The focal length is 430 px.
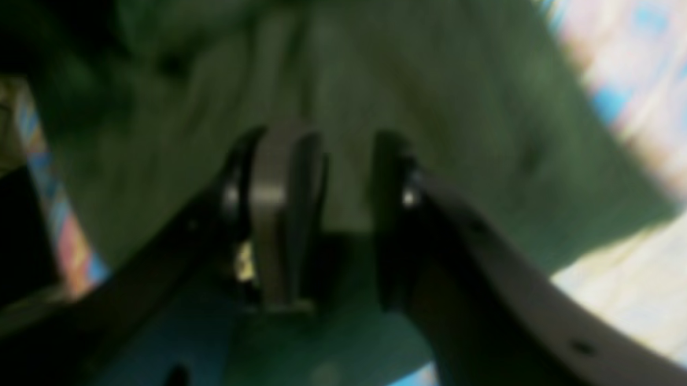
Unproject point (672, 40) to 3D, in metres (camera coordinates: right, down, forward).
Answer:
(0.132, -0.061, 0.175)

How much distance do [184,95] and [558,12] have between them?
0.172 m

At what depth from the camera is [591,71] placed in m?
0.179

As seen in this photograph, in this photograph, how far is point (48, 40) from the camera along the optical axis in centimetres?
21.1

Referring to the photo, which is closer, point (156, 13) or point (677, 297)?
point (677, 297)

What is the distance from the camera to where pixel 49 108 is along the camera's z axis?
21.3 cm

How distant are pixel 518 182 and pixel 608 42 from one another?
6.8cm

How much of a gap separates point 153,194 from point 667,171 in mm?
224

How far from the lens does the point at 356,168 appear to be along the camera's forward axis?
19.3 centimetres

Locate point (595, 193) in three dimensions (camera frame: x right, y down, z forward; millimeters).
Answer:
(102, 0, 178)

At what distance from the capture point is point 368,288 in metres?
0.190

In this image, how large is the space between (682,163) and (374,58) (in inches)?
5.17

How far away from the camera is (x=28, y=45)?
0.210m

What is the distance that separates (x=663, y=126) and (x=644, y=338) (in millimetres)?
85

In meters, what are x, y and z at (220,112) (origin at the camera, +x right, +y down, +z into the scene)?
(-0.059, -0.039, 0.205)

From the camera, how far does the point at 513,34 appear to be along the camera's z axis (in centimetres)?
18.4

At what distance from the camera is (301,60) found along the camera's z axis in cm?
19.9

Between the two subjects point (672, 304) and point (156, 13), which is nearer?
point (672, 304)

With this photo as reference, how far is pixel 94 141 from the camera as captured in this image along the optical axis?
0.212m

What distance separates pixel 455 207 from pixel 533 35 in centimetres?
13.0
